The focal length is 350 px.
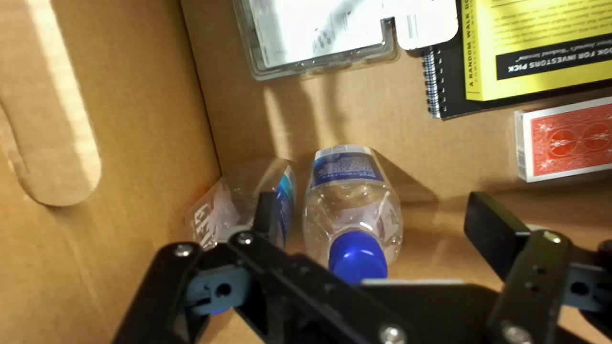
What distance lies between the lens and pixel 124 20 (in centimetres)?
22.3

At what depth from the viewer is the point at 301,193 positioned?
1.177 ft

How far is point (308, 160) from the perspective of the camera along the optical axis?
1.152ft

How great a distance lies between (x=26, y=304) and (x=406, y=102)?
0.300 metres

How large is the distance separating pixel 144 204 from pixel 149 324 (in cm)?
15.1

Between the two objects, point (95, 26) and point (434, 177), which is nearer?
point (95, 26)

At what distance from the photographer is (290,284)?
0.087m

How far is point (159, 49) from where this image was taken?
0.266 m

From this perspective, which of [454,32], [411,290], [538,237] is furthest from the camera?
[454,32]

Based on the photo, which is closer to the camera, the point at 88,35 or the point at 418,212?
the point at 88,35

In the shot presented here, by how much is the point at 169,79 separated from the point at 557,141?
33.4 cm

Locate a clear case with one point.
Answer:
[325,43]

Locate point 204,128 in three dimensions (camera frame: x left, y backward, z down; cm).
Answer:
(9.9, -33.5, -4.2)

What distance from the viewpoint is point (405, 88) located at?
323mm

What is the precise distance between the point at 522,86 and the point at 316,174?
0.587 feet

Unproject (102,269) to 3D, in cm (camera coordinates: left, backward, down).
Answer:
(10.1, -17.2, 4.7)

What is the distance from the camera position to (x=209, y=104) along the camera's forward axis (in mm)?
342

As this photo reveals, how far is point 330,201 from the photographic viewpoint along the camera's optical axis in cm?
22.0
